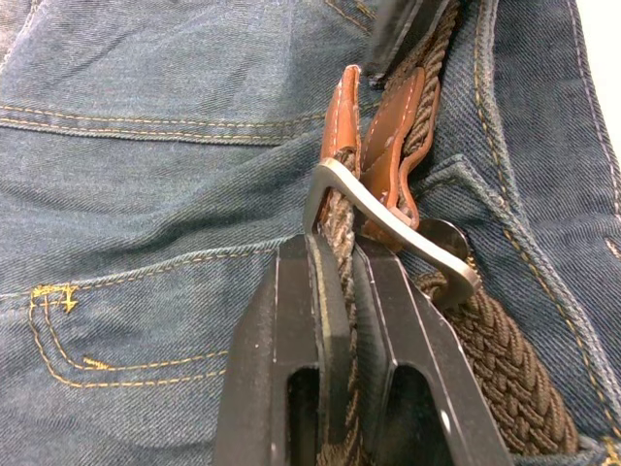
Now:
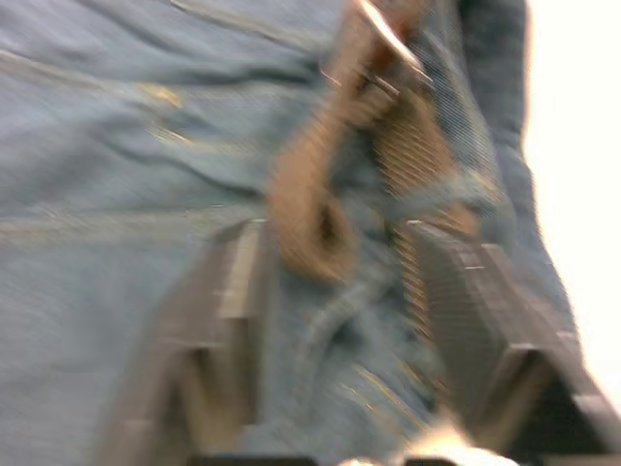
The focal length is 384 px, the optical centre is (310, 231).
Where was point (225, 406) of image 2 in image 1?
on the gripper
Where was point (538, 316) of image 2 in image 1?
on the gripper
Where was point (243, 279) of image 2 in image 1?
moved
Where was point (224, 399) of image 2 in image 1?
on the gripper
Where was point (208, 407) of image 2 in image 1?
on the gripper
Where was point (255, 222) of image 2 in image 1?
moved
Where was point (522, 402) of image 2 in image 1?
on the gripper
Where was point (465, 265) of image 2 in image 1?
moved
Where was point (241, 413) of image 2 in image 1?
on the gripper
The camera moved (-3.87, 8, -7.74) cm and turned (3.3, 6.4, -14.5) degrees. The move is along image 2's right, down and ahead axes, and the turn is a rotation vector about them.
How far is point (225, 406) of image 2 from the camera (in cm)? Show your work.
Same point in image 1: it moves with the camera, so can't triangulate
Depth ≈ 6.6 cm
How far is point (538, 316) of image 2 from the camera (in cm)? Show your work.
Same point in image 1: it moves with the camera, so can't triangulate
Depth ≈ 6.2 cm
